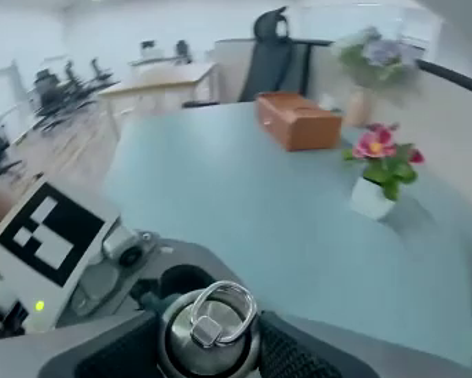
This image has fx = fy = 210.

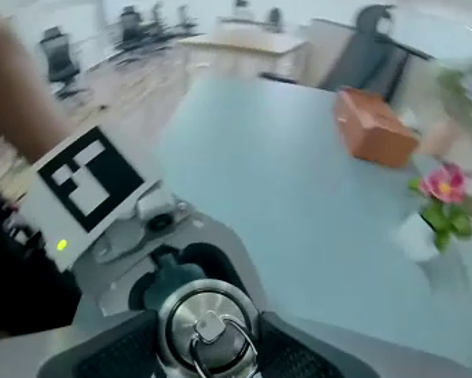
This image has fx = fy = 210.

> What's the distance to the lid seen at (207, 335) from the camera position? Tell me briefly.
It's 7.6 centimetres away.
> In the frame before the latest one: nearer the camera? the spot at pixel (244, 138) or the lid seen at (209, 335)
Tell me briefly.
The lid seen at (209, 335) is in front.
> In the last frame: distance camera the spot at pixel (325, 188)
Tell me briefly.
Around 36.7 centimetres.
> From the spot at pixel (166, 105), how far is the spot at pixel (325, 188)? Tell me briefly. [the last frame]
They're about 207.0 centimetres apart.
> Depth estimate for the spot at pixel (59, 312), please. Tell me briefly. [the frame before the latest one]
The depth is 7.8 centimetres.
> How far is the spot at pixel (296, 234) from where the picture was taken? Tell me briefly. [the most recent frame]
Maybe 29.0 centimetres.
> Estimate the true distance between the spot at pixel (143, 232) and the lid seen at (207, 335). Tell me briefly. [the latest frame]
My estimate is 8.1 centimetres.
